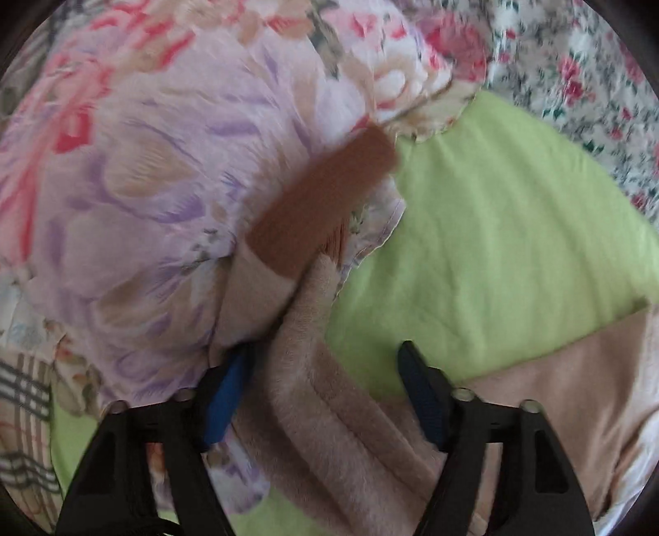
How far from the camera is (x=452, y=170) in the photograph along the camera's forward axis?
0.158 meters

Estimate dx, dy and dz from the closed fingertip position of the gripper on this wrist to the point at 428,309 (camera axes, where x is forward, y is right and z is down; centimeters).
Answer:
(0.8, 6.0, -1.5)

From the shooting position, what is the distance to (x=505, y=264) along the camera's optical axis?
0.451 feet

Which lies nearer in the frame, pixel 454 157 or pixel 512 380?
pixel 512 380

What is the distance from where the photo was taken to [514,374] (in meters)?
0.118

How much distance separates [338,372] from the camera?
11.1 centimetres

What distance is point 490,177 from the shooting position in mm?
152

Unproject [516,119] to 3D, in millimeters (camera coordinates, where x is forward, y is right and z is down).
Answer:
(155, 184, -151)

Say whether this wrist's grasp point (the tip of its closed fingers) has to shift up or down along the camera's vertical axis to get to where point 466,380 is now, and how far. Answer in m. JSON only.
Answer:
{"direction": "down", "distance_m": 0.026}

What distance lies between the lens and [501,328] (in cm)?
12.8

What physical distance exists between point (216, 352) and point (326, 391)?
53 millimetres

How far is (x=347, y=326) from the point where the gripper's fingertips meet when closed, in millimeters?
19

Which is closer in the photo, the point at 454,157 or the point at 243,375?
the point at 243,375

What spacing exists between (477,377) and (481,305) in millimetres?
44

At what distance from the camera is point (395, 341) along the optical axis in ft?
0.447

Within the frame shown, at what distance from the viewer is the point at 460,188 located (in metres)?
0.154

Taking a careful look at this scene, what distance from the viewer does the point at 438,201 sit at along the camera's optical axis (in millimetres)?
154

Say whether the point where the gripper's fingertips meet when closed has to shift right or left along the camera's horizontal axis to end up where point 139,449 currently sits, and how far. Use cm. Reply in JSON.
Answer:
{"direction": "left", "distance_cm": 6.4}

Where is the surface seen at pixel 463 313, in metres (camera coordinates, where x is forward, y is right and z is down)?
(0.134, 0.083, 0.022)

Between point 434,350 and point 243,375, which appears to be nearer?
point 243,375

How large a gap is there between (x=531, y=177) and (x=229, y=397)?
25.1cm

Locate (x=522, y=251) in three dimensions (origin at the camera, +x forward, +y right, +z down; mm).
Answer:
(137, 139, -18)

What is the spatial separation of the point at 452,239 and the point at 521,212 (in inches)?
2.73

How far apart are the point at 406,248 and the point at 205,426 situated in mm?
139

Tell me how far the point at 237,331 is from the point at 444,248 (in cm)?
12.7
